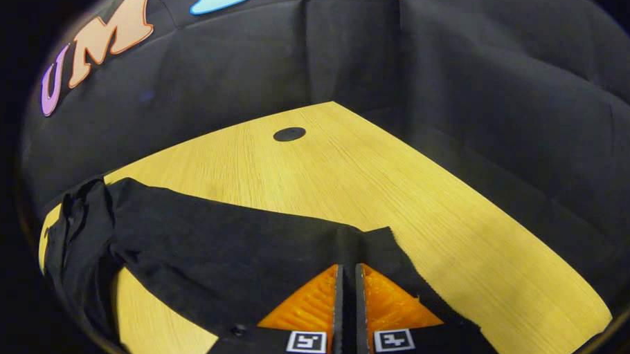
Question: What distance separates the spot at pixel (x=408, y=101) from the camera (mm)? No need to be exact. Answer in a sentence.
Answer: The estimated depth of the spot at pixel (x=408, y=101) from the camera is 658 millimetres.

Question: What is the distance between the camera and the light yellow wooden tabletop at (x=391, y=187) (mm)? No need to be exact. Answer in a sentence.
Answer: From the look of it, the light yellow wooden tabletop at (x=391, y=187) is 214 millimetres from the camera.

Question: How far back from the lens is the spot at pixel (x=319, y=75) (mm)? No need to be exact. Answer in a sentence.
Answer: The camera sees the spot at pixel (x=319, y=75) at a depth of 529 millimetres.

